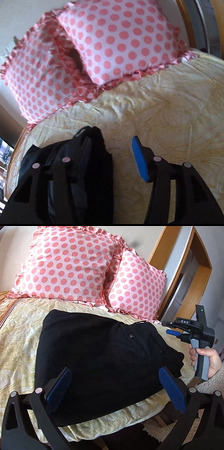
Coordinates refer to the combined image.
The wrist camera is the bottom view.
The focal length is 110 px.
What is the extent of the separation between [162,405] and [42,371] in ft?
0.725

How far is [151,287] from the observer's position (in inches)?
22.48

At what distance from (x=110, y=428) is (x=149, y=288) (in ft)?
2.207

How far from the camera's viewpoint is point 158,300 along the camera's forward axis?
64.2cm

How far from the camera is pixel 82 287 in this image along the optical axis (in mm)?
434

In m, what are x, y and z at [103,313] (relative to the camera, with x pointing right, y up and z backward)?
(-0.038, 0.109, -0.463)

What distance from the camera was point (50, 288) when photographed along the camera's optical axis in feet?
1.207

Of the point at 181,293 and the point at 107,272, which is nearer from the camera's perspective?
the point at 107,272

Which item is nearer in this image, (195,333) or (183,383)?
(183,383)

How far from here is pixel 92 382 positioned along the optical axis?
0.471 feet

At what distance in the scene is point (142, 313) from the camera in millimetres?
635

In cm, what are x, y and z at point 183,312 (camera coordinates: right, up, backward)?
(125.9, 45.1, -153.0)

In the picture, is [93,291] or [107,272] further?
[107,272]

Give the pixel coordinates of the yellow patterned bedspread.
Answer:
(13, 346)

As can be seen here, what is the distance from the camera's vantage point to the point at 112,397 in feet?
0.437

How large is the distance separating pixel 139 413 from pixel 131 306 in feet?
1.778

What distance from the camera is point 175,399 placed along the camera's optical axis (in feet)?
0.211

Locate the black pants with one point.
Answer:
[102,357]

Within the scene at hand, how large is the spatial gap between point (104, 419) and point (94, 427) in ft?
0.065
